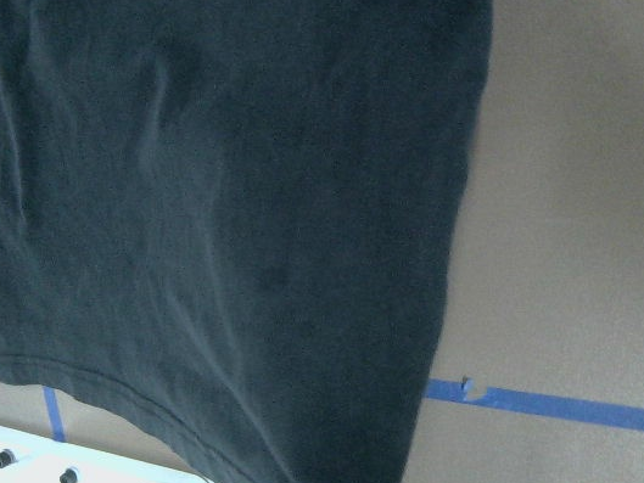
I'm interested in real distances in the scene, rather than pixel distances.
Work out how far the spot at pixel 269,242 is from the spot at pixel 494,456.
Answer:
Around 137 mm, point to point.
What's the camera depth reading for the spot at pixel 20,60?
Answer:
Maybe 289 mm.
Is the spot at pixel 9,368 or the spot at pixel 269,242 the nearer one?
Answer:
It's the spot at pixel 269,242.
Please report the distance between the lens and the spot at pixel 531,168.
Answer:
Maybe 213 mm.
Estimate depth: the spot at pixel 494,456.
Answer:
The depth is 248 mm.
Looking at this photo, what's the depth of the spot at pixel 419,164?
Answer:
About 227 mm from the camera.
